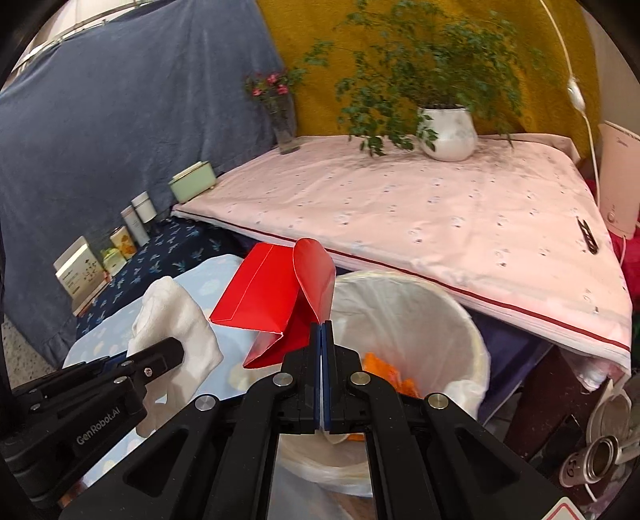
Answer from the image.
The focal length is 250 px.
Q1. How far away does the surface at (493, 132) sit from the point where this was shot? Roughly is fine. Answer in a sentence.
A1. It's roughly 56 centimetres from the lens.

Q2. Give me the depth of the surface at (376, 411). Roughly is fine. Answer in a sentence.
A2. It's roughly 6 centimetres from the lens.

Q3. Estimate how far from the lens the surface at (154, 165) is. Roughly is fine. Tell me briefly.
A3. Estimated at 83 centimetres.

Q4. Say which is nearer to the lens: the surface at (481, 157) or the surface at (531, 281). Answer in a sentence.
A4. The surface at (531, 281) is nearer.

